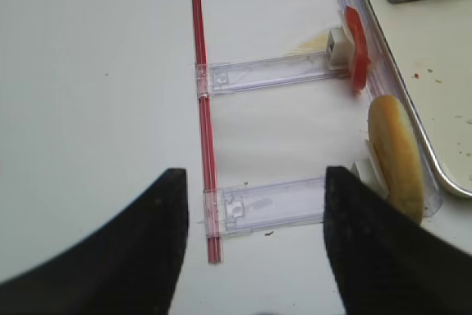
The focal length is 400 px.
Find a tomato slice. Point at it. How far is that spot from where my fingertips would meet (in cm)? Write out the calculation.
Where the fingertips would meet: pixel (257, 195), depth ~ 12.1 cm
Tomato slice: pixel (361, 60), depth ~ 34.9 cm
Forward = object depth - fingertip depth = 34.9 - 12.1 = 22.8 cm
Right of the fingertips ~ 9.2 cm
Down from the fingertips ~ -6.5 cm
Total distance = sqrt(forward**2 + right**2 + down**2) = sqrt(22.8**2 + 9.2**2 + (-6.5)**2) = 25.4 cm
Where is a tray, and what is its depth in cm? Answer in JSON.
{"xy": [443, 41], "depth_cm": 41.7}
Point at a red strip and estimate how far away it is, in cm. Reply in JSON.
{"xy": [206, 127], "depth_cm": 38.0}
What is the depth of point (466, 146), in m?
0.352
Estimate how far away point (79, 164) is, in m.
0.367
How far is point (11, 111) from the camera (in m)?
0.405
